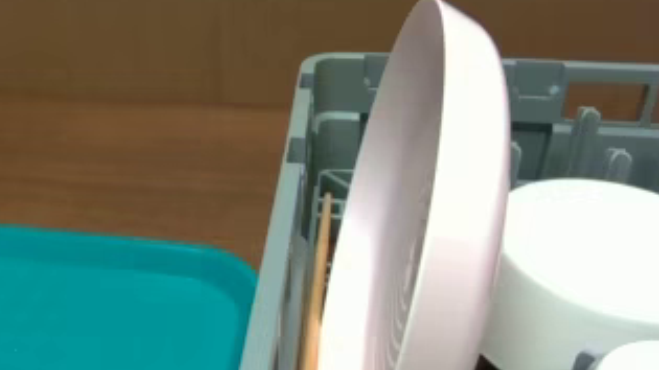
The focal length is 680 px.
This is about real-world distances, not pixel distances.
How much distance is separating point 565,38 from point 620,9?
0.139 ft

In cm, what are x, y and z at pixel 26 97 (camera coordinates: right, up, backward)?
(-29.7, 8.7, -62.5)

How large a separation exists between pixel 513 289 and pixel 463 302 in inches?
5.84

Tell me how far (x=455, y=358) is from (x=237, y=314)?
240 millimetres

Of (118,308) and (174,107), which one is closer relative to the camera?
(118,308)

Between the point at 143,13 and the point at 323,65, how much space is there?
8.89 inches

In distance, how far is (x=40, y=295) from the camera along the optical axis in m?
0.37

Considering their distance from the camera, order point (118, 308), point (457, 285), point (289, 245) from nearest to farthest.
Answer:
point (457, 285) < point (289, 245) < point (118, 308)

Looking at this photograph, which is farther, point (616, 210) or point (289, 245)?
point (616, 210)

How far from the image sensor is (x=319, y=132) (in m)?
0.46

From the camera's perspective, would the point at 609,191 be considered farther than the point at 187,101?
No

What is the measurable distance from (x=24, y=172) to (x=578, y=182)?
0.38m

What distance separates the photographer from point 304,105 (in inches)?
14.92

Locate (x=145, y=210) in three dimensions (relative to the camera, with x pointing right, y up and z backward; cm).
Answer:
(-12.9, -1.8, -46.1)

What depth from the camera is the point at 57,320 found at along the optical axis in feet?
1.16

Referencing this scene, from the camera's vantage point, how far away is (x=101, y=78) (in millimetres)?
619

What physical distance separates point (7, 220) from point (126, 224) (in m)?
0.09

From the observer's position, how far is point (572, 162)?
0.46 m

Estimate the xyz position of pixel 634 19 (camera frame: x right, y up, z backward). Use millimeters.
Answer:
(233, 130, -583)

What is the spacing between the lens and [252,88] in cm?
61.7

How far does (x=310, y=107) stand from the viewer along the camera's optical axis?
384 millimetres

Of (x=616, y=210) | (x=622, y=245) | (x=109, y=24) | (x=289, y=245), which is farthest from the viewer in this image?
(x=109, y=24)

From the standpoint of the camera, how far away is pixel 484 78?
16.6 centimetres
